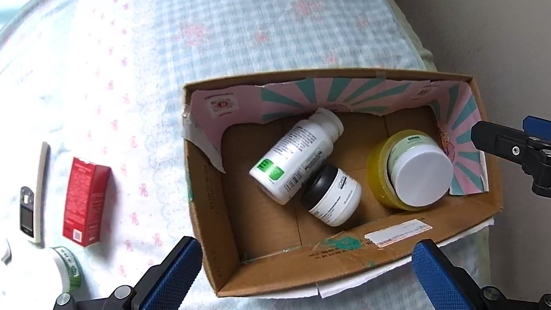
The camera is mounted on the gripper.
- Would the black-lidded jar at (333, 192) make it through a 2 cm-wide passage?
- Nope
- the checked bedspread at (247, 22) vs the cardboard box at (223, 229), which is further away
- I'd go with the checked bedspread.
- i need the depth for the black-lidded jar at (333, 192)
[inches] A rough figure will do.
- 9 in or so.
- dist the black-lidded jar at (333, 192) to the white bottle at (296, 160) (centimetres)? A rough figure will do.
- Best guess: 5 cm.
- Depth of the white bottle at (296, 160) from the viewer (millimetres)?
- Approximately 240 mm.
